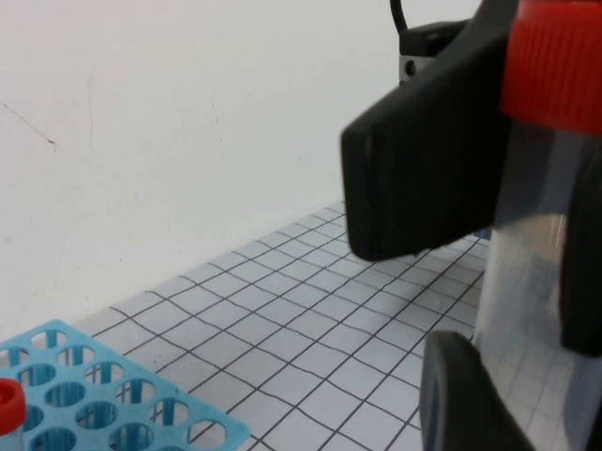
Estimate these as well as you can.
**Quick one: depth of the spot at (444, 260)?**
That's 80.3 cm.

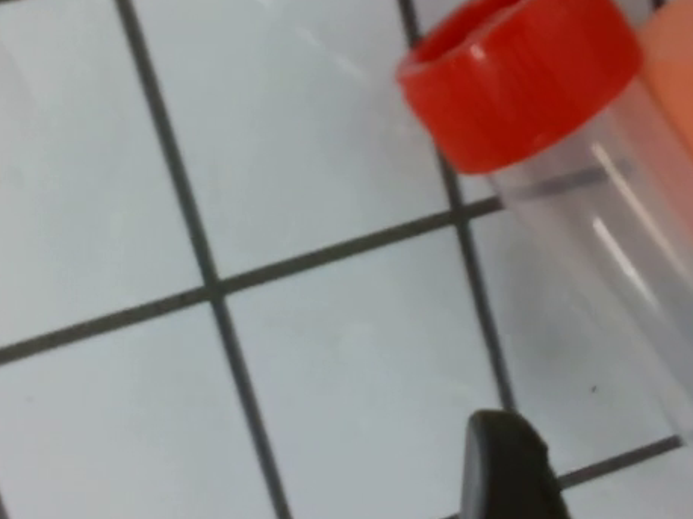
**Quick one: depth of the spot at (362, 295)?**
That's 14.0 cm.

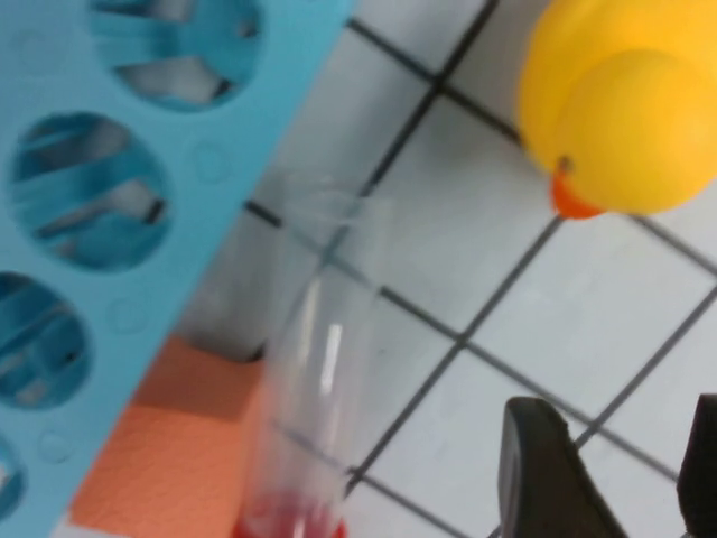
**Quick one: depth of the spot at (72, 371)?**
That's 13.0 cm.

